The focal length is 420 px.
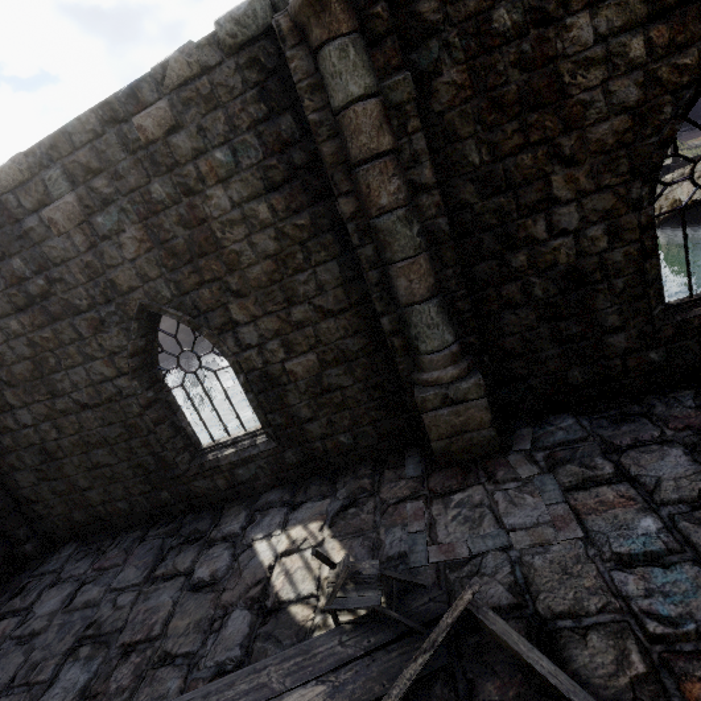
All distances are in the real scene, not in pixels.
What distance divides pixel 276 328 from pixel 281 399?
1327mm

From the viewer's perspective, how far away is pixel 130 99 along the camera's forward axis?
221 inches

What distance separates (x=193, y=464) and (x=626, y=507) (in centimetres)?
695

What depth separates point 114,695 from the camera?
5.29 metres

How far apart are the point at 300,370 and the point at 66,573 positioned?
6.25 m

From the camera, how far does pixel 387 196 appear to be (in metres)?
5.47

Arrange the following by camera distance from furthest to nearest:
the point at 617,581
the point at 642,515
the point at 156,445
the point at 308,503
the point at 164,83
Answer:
the point at 156,445
the point at 308,503
the point at 164,83
the point at 642,515
the point at 617,581

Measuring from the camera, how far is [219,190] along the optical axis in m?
6.06

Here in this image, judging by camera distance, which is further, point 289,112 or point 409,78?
point 289,112

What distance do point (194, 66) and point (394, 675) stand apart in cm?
743

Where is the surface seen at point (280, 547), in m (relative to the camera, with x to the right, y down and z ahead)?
(-1.13, 3.11, 6.61)

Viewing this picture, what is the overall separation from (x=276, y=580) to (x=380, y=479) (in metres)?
2.24

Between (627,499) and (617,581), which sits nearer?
(617,581)

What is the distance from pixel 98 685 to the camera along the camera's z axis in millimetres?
5487

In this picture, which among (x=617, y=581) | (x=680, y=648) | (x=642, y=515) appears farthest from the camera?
(x=642, y=515)

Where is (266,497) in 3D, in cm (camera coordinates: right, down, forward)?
(-164, 280, 798)

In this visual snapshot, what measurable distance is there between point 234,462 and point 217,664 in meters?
3.35

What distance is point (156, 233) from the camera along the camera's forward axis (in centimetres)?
631

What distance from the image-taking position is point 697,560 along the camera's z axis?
4.37 metres

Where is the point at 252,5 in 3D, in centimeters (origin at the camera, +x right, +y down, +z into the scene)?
(-121, -421, 510)

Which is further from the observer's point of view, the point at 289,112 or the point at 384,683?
the point at 289,112

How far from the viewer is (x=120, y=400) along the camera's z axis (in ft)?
24.8

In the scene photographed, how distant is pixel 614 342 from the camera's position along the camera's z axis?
21.7 feet
